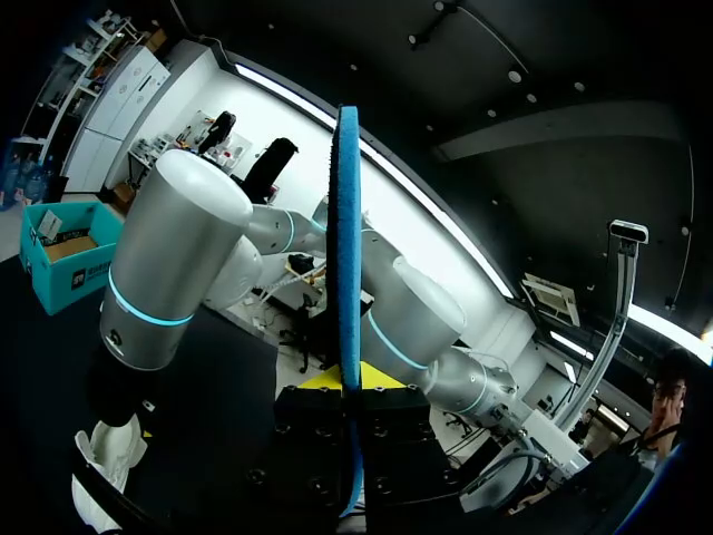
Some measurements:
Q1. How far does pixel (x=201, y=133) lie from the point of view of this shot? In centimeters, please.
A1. Approximately 238.1 centimeters.

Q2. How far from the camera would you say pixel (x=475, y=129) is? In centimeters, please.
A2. Maybe 177.7 centimeters.

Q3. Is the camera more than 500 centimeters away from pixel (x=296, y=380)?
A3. Nope

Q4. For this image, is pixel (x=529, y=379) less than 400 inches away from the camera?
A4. Yep

